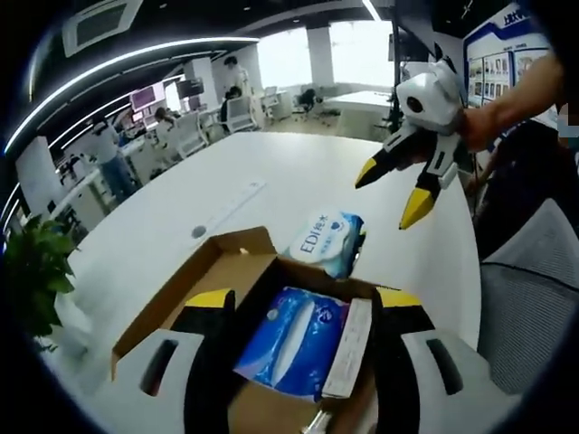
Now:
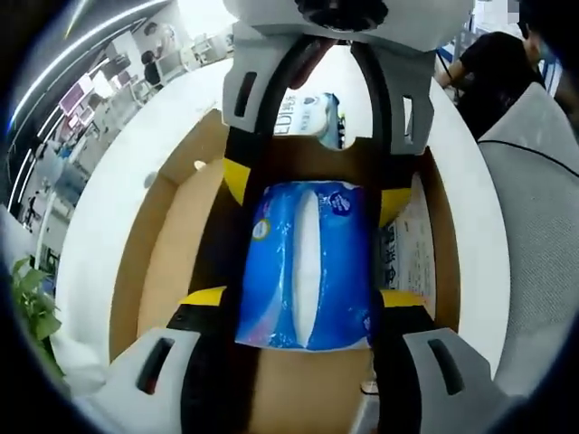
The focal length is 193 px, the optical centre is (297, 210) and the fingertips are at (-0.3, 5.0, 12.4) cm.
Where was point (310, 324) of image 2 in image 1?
[282, 373]
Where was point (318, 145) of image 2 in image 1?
[326, 275]
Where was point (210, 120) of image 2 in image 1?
[257, 234]
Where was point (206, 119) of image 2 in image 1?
[255, 232]
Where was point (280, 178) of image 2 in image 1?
[295, 284]
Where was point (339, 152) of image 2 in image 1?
[339, 282]
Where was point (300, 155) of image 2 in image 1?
[312, 276]
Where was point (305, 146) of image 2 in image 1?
[315, 273]
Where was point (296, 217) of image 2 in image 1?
[296, 314]
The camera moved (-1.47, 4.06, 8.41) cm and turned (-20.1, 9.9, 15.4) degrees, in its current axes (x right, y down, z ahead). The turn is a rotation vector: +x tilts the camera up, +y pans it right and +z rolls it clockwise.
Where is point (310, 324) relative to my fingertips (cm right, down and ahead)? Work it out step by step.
Match in image 1: (282, 373)
Lens distortion: too large to triangulate
Estimated depth ≈ 10.3 cm
Right of the camera ≈ 0.8 cm
Down from the camera ≈ 7.0 cm
Offset = (right, down, depth) - fingertips = (0.8, 7.0, 10.3) - (-0.3, 5.0, 12.4) = (1.1, 2.0, -2.1) cm
Between the fingers? no
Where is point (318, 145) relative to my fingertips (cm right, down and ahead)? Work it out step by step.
Match in image 1: (326, 275)
Lens distortion: too large to triangulate
Estimated depth ≈ 13.8 cm
Right of the camera ≈ 1.6 cm
Down from the camera ≈ -4.9 cm
Offset = (right, down, depth) - fingertips = (1.6, -4.9, 13.8) - (-0.3, 5.0, 12.4) = (1.9, -9.9, 1.4) cm
Between the fingers? no
